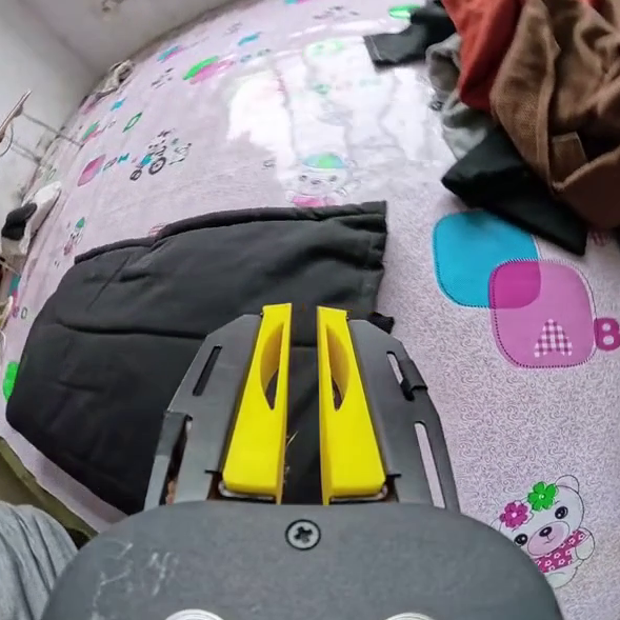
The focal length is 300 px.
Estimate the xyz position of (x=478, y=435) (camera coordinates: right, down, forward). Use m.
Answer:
(0.301, 0.223, 0.454)

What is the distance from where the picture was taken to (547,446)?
40.2 centimetres

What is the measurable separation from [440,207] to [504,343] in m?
0.33

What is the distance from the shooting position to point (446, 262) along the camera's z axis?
56.8 cm

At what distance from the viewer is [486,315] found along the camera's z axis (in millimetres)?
513

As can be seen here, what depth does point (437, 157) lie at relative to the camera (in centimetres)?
65.2

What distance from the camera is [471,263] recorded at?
0.55 m

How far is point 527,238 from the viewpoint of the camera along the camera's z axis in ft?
1.72

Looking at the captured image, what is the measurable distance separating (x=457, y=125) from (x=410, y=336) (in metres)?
0.57

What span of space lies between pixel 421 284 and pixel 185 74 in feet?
6.25

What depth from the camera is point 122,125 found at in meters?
1.44

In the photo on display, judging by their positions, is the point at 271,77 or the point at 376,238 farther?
the point at 271,77

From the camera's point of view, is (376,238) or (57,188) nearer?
(376,238)

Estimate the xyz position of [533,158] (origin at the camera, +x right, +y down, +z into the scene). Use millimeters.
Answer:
(491, -329, 490)

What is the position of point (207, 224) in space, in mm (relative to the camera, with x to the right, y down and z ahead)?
(-236, -197, 645)

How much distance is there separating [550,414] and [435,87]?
895 millimetres

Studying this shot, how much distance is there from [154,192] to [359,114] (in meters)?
0.79

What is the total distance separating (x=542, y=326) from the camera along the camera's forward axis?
1.539 ft

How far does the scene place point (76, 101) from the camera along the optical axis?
2.32m

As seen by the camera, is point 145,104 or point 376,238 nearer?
point 376,238

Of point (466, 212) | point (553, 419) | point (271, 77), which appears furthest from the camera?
point (271, 77)

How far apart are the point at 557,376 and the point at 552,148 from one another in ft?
1.55

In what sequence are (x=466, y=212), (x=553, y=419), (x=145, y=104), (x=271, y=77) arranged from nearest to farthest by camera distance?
(x=553, y=419), (x=466, y=212), (x=271, y=77), (x=145, y=104)
